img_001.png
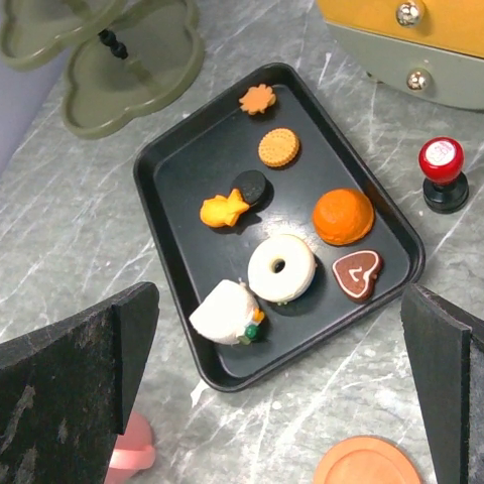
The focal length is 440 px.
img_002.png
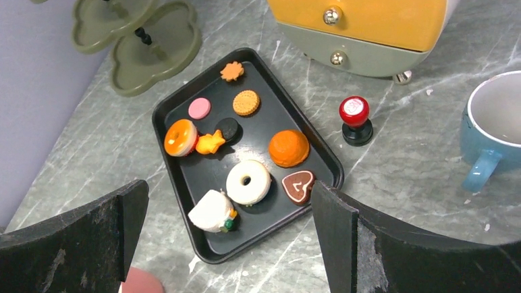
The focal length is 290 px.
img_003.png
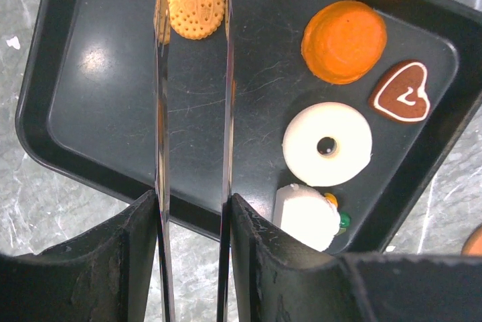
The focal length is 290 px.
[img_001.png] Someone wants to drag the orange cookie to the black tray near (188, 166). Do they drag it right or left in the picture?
left

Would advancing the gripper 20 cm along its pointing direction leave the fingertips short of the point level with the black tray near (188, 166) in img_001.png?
yes

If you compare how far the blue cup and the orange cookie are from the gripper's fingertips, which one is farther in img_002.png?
the orange cookie

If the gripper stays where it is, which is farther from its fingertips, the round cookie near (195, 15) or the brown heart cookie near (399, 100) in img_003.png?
the brown heart cookie

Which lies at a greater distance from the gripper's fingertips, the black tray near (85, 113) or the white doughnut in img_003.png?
the black tray

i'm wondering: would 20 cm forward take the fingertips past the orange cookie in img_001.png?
no

